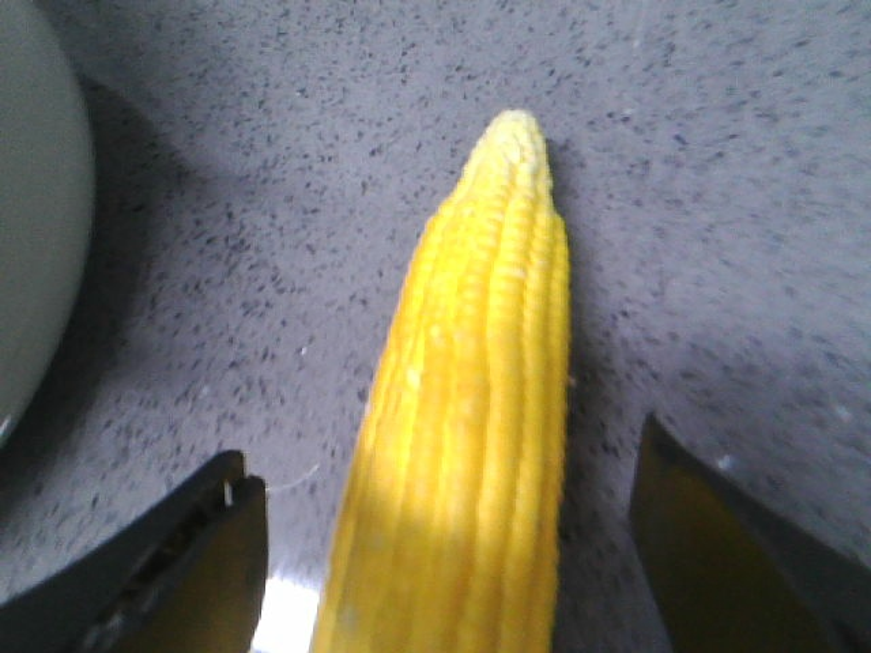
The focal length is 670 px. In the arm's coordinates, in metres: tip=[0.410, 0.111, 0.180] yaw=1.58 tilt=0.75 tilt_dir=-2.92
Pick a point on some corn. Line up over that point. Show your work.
Corn: at (471, 408)
Going straight down, the gripper lands at: (469, 506)
Error right in the image ~ 0.001 m
Error up in the image ~ 0.020 m
Image right, in the arm's axes = (cos(yaw), sin(yaw)) = (cos(1.58), sin(1.58)) = (-0.009, 1.000)
Image up, in the arm's axes = (-sin(yaw), cos(yaw)) = (-1.000, -0.009)
Move = error right * image right + error up * image up = 0.001 * (-0.009, 1.000) + 0.020 * (-1.000, -0.009) = (-0.020, 0.001) m
Goal = tip + move = (0.410, 0.111) + (-0.020, 0.001) = (0.390, 0.112) m
Length of the move = sqrt((-0.020)**2 + 0.001**2) = 0.02002 m
Lined up already (within 0.02 m)? 0.02002 >= 0.02, so no
